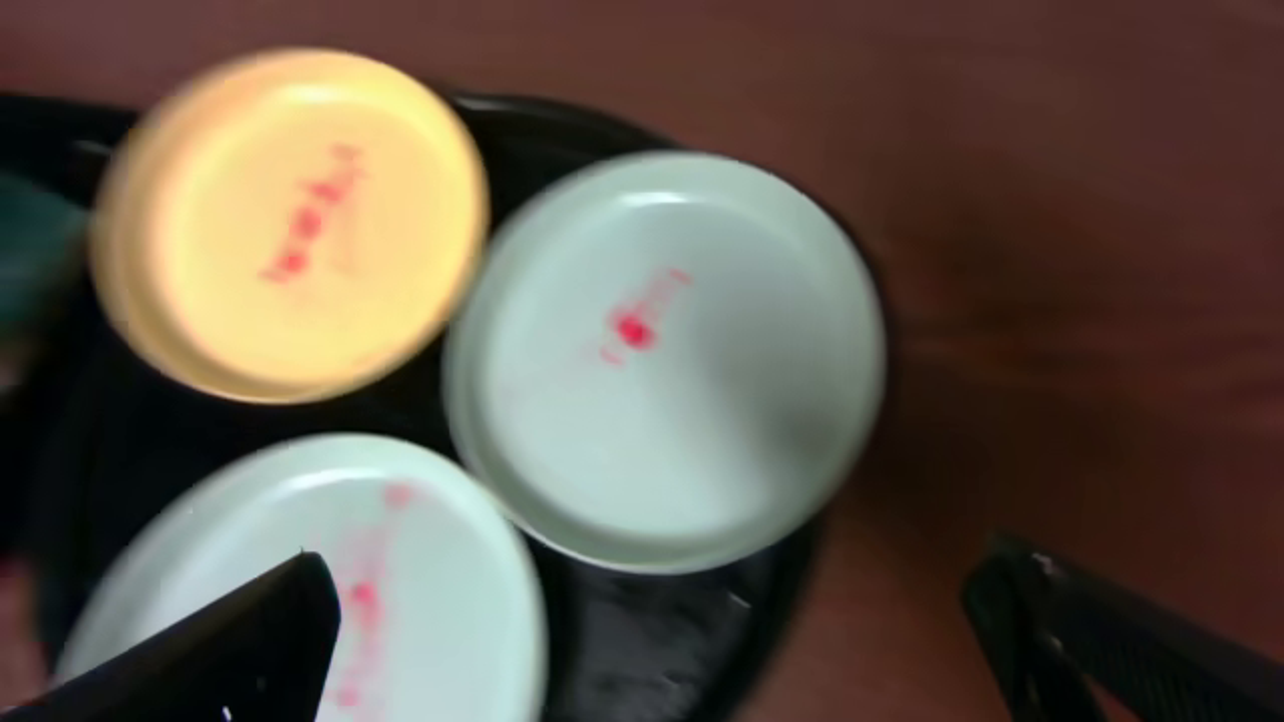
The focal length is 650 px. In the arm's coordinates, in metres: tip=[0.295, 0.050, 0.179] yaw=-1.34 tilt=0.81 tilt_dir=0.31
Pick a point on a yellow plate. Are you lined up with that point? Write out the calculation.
Yellow plate: at (291, 217)
Where the gripper would land, going straight down: (671, 611)
Gap right in the picture ≈ -0.194 m
Gap up in the picture ≈ 0.186 m
Picture right, in the arm's axes = (cos(yaw), sin(yaw)) = (cos(-1.34), sin(-1.34)) = (0.229, -0.973)
Picture up, in the arm's axes = (-sin(yaw), cos(yaw)) = (0.973, 0.229)
Move = gap right * picture right + gap up * picture up = -0.194 * (0.229, -0.973) + 0.186 * (0.973, 0.229) = (0.137, 0.231) m
Target = tip + move = (0.295, 0.050) + (0.137, 0.231) = (0.432, 0.281) m
Length of the move = sqrt(0.137^2 + 0.231^2) = 0.269 m
Lined up (within 0.02 m)? 0.269 >= 0.02, so no
